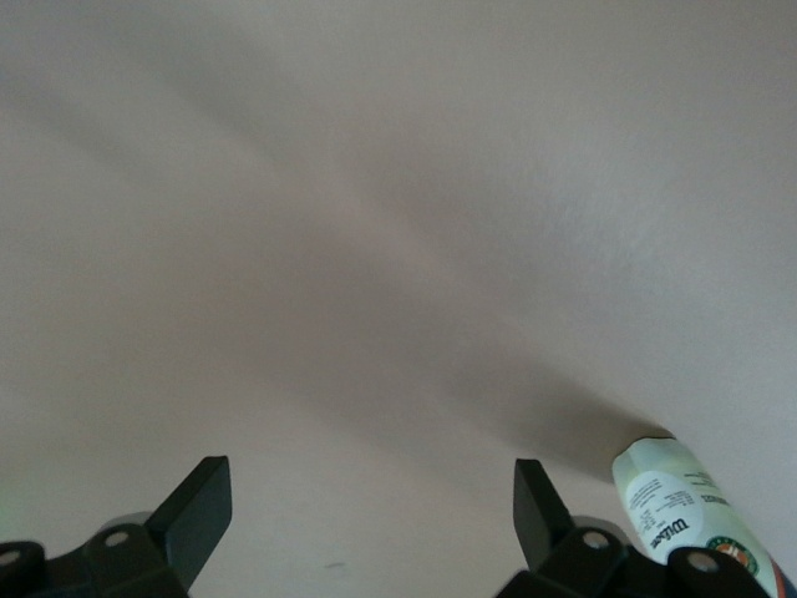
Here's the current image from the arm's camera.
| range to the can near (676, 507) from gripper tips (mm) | 313 |
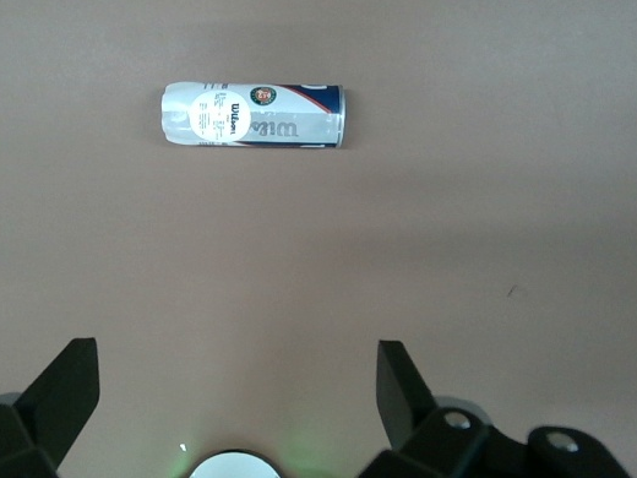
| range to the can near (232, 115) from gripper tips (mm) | 406 |
